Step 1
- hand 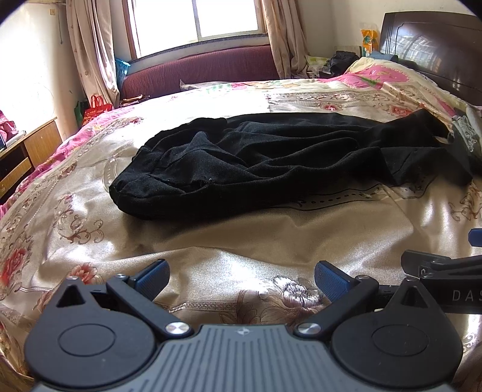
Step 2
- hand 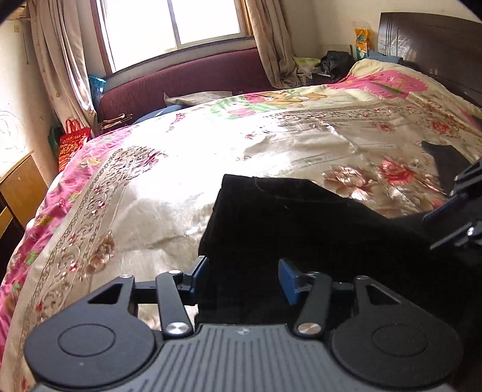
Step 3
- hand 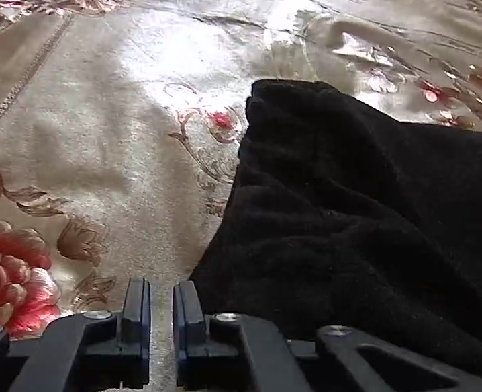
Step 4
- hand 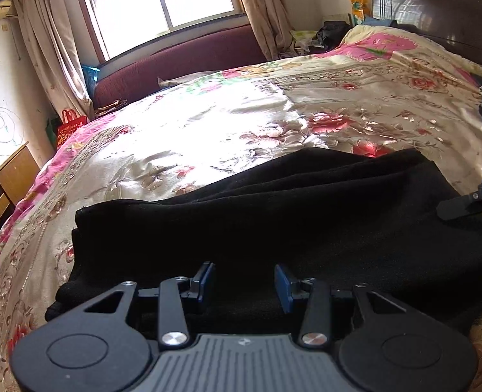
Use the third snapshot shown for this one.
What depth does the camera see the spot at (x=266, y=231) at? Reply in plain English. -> Relative to the camera, the spot at (x=266, y=231) sits at a depth of 18.2 centimeters.
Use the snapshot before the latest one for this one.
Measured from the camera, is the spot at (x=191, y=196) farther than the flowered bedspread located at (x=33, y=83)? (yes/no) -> No.
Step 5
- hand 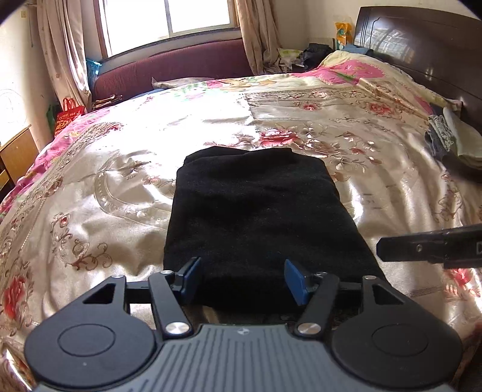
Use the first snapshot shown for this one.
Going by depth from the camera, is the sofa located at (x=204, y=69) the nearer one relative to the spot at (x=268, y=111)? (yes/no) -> No.
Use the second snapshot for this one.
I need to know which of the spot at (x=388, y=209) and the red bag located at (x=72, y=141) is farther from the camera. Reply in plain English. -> Measured from the camera, the farther of the spot at (x=388, y=209) and the red bag located at (x=72, y=141) is the red bag located at (x=72, y=141).
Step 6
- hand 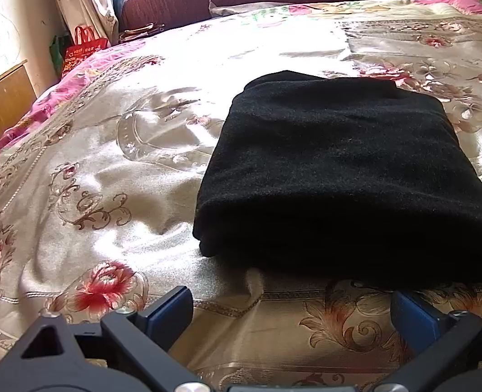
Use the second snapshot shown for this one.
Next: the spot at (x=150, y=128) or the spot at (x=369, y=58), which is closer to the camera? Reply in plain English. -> In the depth comparison of the spot at (x=150, y=128) and the spot at (x=369, y=58), the closer one is the spot at (x=150, y=128).
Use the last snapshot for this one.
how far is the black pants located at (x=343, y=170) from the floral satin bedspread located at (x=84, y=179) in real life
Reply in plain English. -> A string stretched from the floral satin bedspread located at (x=84, y=179) to the black pants located at (x=343, y=170) would measure 31.8 centimeters.
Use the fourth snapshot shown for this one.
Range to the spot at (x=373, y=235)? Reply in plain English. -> The camera sees the spot at (x=373, y=235) at a depth of 16.5 centimeters.
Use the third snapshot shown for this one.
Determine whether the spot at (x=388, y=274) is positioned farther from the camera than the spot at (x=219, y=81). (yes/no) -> No.
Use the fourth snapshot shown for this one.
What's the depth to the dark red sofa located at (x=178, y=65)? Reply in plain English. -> The range from the camera to the dark red sofa located at (x=178, y=65) is 182.2 centimeters.
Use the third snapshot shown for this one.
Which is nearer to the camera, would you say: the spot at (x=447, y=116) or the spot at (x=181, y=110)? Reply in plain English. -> For the spot at (x=447, y=116) versus the spot at (x=181, y=110), closer to the camera is the spot at (x=181, y=110).
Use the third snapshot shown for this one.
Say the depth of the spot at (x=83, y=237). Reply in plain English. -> The spot at (x=83, y=237) appears at a camera distance of 22.7 centimeters.
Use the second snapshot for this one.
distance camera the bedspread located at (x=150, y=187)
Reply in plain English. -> The estimated depth of the bedspread located at (x=150, y=187) from the camera is 39.7 centimeters.
